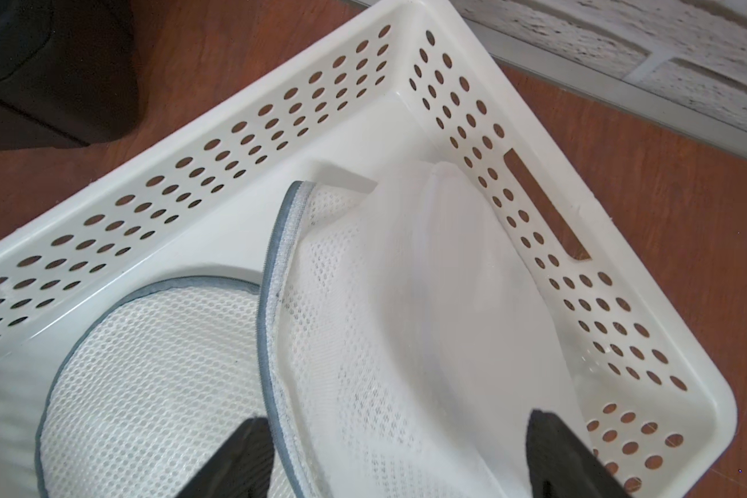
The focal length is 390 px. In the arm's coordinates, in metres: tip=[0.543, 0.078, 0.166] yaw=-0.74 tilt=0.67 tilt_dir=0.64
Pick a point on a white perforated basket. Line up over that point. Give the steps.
White perforated basket: pixel (253, 144)
Where the gripper would land: (368, 354)
Offset right in the picture ≈ -0.067 m
Offset up in the picture ≈ 0.108 m
Picture right, in the arm's axes = (cos(yaw), sin(yaw)) = (cos(-0.74), sin(-0.74)) = (0.738, -0.674)
Picture up, in the arm's axes = (-sin(yaw), cos(yaw)) = (0.674, 0.738)
Move = offset right · picture right + offset up · picture up = -0.067 · (0.738, -0.674) + 0.108 · (0.674, 0.738) = (0.023, 0.125) m
New position = tip + move = (0.543, 0.078) + (0.023, 0.125) = (0.566, 0.203) m
Length of the move = √(0.023² + 0.125²) = 0.127 m
Lined up before the move (within 0.02 m)? 0.127 ≥ 0.02, so no
